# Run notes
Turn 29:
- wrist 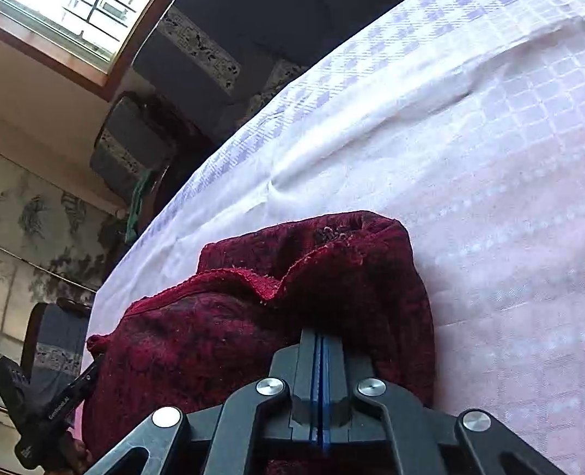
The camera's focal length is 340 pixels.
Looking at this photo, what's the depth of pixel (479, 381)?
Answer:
9.3 centimeters.
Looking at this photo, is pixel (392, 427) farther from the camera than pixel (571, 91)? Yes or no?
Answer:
No.
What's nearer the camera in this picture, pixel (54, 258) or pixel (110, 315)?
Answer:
The closer one is pixel (110, 315).
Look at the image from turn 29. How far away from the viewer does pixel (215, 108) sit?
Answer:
Pixel (215, 108) sits about 119.1 centimeters away.
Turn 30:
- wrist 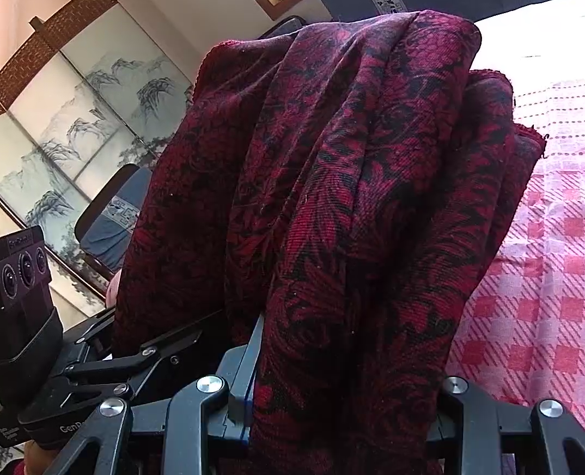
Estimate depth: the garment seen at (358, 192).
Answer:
Approximately 8.3 centimeters.
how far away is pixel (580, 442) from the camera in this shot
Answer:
The camera is 4.3 centimeters from pixel (580, 442).
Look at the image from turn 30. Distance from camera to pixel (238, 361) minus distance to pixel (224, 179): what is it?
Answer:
Around -4.1 centimeters, I think.
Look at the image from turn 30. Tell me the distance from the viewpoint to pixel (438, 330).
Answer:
Maybe 7.4 centimeters.
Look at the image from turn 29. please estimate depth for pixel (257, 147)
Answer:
That's 26.6 centimeters.
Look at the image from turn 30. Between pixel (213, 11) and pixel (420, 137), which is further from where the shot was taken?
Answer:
The more distant is pixel (213, 11).
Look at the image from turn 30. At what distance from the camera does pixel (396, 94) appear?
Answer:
Somewhere near 8.7 centimeters.
